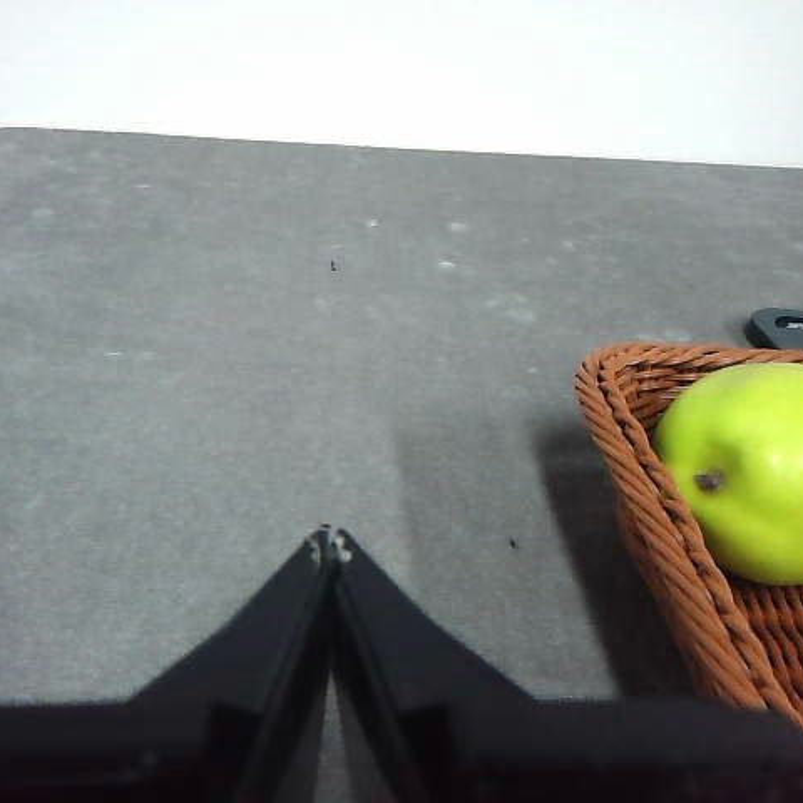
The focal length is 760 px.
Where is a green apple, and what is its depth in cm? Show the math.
Pixel: (755, 442)
Edges: (752, 363), (752, 579)
Apparent span = 579 - 363 = 216 px
Actual span ≈ 7.0 cm
Distance = focal length · actual span / apparent span = 760 · 7.0 / 216 = 24.6 cm
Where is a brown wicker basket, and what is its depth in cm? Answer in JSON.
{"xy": [736, 661], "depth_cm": 17.9}
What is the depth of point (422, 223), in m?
0.571
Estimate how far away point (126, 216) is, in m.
0.550
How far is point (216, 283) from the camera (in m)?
0.468
